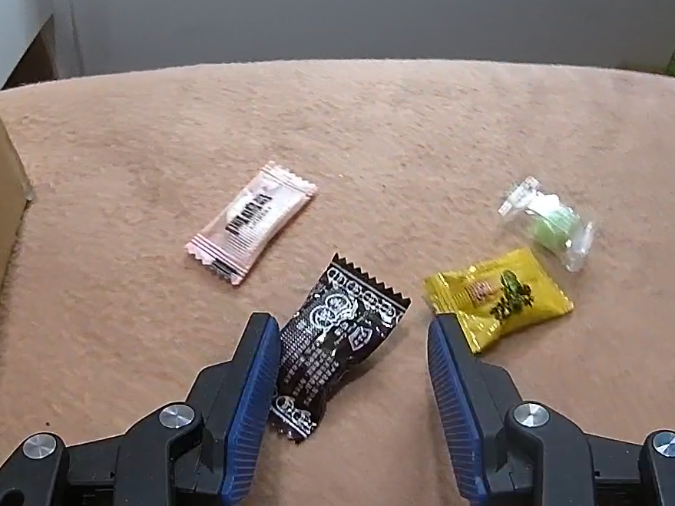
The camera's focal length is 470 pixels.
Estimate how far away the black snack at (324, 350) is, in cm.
12.5
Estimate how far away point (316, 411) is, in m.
0.12
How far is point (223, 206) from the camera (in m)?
0.16
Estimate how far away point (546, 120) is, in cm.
21.4
